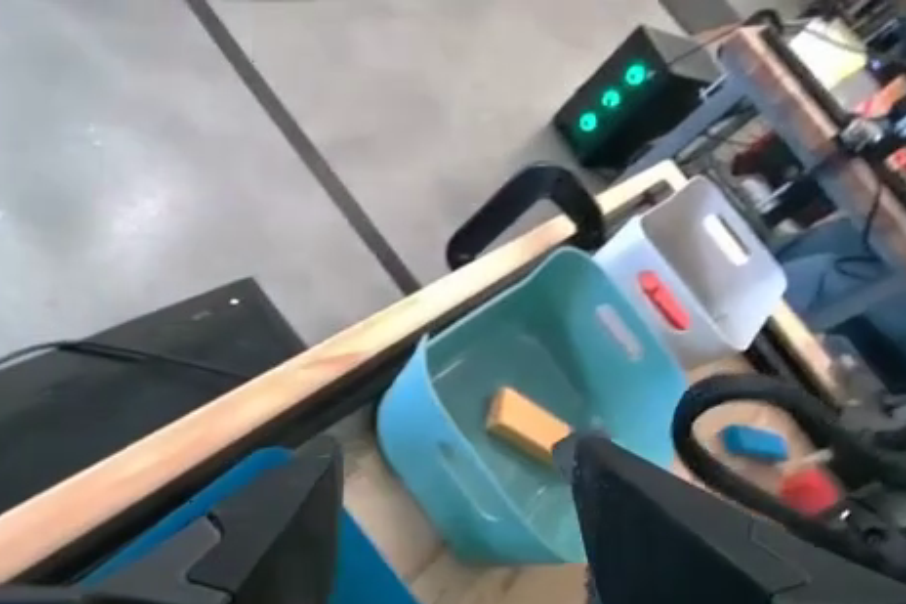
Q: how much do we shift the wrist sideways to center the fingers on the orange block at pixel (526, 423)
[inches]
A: right: 2.5 in
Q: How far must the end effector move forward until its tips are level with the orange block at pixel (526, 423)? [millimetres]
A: about 283 mm
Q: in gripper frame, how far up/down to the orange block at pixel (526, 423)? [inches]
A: down: 5.0 in
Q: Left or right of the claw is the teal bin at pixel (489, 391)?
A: right
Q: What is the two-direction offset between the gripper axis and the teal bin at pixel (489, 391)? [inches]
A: right: 1.6 in, down: 4.5 in
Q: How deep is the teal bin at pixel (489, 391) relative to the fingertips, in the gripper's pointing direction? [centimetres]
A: about 30.4 cm
